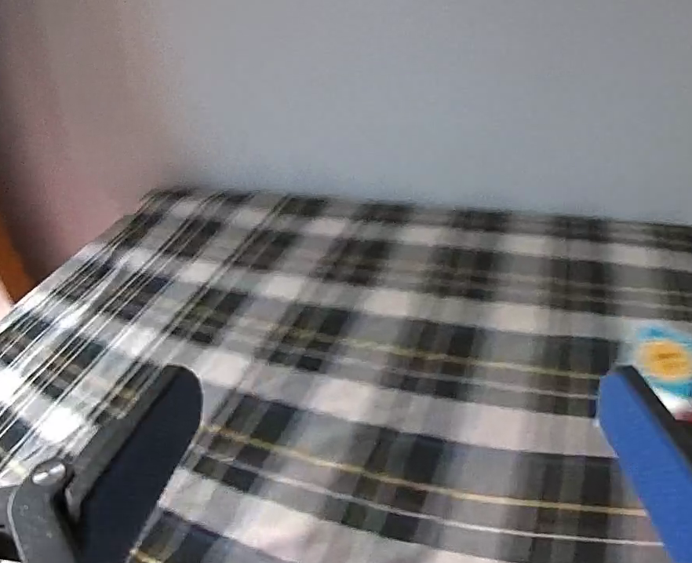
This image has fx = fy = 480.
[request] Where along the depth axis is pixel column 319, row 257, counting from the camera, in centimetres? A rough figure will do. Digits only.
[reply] 31
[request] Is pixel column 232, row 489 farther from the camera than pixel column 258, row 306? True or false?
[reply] false
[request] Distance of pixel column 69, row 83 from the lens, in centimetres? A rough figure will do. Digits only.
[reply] 43
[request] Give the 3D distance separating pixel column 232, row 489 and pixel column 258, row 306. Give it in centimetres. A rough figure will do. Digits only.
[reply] 12
